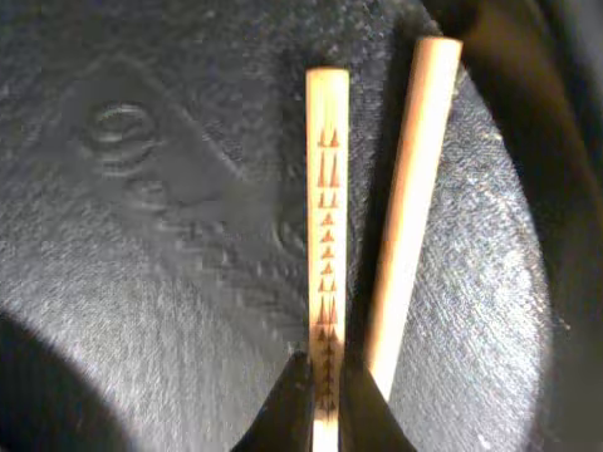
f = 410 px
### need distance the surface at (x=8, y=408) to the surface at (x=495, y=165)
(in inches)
Around 5.3 in.

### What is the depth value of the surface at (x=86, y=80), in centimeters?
The camera is 8.1 cm from the surface at (x=86, y=80).

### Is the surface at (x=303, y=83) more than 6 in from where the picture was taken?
No

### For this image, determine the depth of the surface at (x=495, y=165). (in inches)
About 3.4 in from the camera.

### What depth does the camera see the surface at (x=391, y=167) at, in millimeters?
The camera is 87 mm from the surface at (x=391, y=167).

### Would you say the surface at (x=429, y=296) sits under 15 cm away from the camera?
Yes

